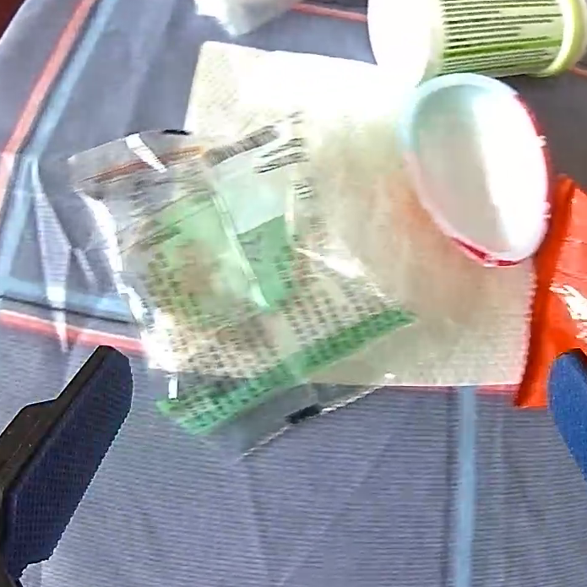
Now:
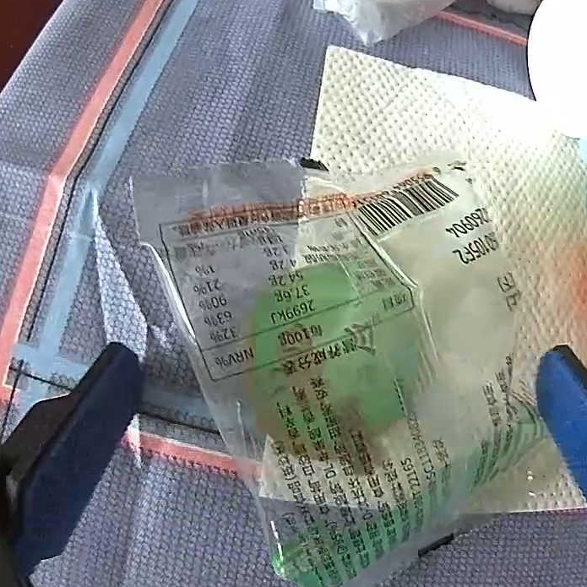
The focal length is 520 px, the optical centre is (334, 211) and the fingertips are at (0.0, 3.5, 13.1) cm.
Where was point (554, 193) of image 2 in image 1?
[388, 134]
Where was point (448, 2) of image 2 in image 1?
out of view
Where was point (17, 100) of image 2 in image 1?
out of view
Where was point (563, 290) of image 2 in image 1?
[395, 208]
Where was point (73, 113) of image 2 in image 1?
[18, 108]
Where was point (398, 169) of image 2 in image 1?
[252, 126]
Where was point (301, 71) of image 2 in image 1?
[183, 62]
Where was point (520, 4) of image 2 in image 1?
out of view
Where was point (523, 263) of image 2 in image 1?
[357, 189]
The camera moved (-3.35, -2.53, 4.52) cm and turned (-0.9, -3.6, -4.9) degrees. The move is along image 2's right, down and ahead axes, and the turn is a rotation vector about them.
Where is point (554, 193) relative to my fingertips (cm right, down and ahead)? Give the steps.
Same point in image 1: (388, 134)
Lens distortion: too large to triangulate
Depth: about 15.7 cm
Right of the camera: about 7.1 cm
Down from the camera: about -0.6 cm
From the fingertips = (right, down, depth) - fingertips = (7.1, -0.6, 15.7) - (0.0, 3.5, 13.1) = (7.1, -4.1, 2.6) cm
Between the fingers? no
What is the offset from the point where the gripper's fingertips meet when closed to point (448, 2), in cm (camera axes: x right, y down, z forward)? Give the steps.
Same point in image 1: out of view, so can't triangulate
Depth: about 17.3 cm
Right of the camera: about 4.1 cm
Down from the camera: about -7.5 cm
From the fingertips = (right, down, depth) - fingertips = (4.1, -7.5, 17.3) - (0.0, 3.5, 13.1) = (4.1, -11.0, 4.2) cm
Between the fingers? no
